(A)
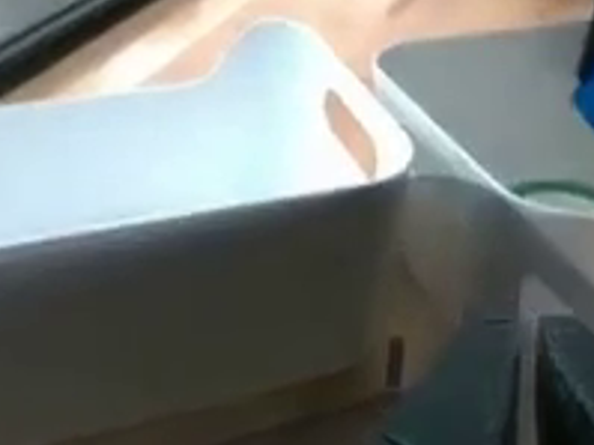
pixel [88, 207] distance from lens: 42.0 cm
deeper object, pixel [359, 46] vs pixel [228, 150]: Pixel [359, 46]
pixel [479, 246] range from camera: 31.5 cm
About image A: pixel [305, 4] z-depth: 66.6 cm
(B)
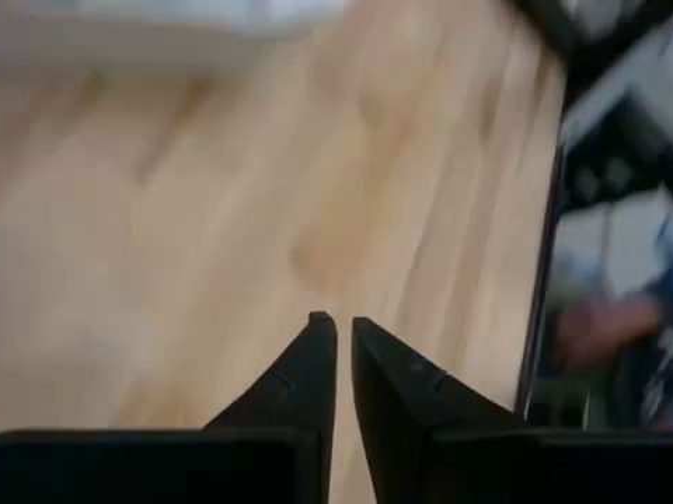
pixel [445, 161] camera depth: 43.1 cm
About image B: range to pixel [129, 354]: 21.4 cm
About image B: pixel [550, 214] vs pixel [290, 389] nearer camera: Pixel [290, 389]
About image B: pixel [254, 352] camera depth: 25.9 cm
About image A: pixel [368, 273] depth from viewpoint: 32.6 cm
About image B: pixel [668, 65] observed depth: 52.0 cm
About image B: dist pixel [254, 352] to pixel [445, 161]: 26.7 cm
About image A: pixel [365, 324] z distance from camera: 33.8 cm
